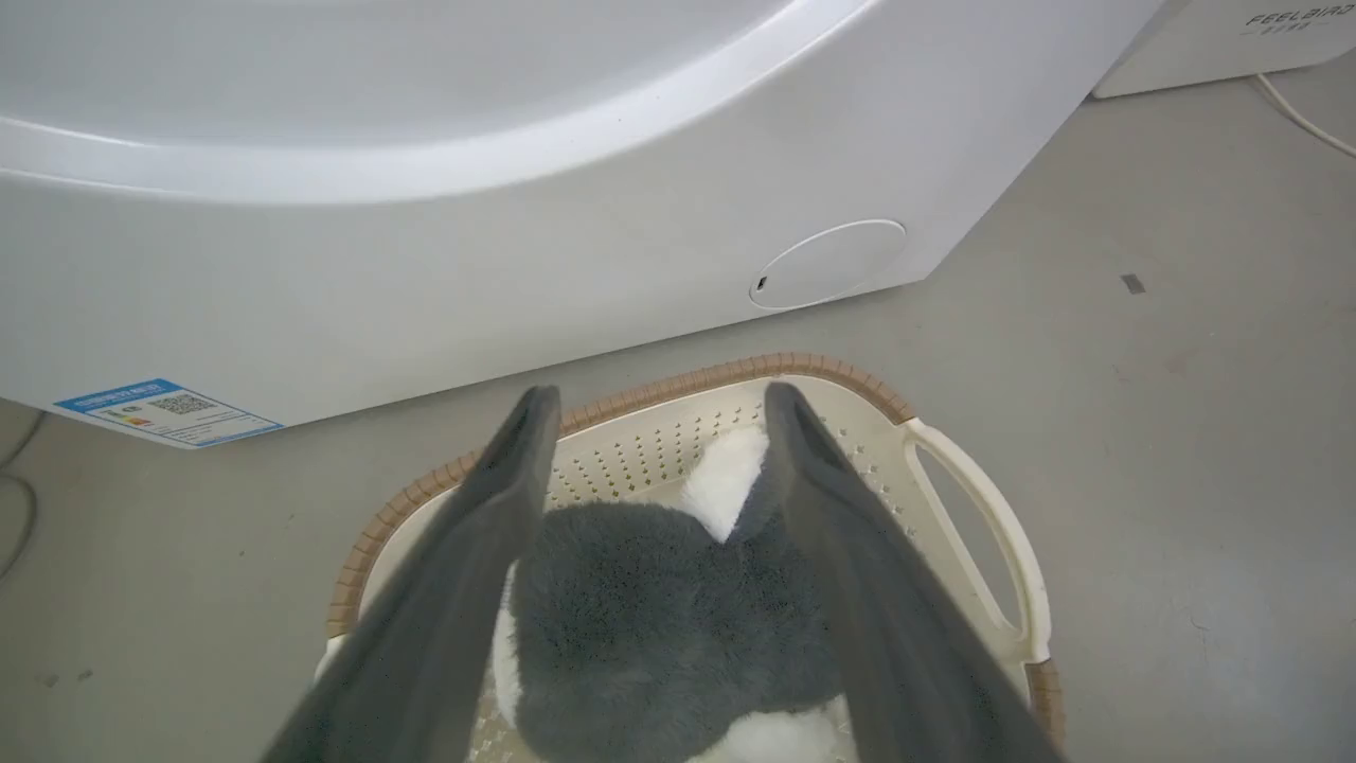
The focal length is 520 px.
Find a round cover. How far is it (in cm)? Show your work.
Pixel: (826, 262)
Opposite edges: (749, 295), (906, 237)
Size in the image = sqrt((906 - 749)**2 + (295 - 237)**2) = 167 px
Actual size ~ 11.6 cm
Distance from the camera = focal length * actual size / size in the image = 520 * 11.6 / 167 = 36.1 cm
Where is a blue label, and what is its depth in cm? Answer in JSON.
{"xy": [159, 407], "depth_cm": 32.0}
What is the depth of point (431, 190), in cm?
21.8
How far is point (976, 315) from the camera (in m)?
0.463
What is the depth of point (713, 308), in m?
0.392
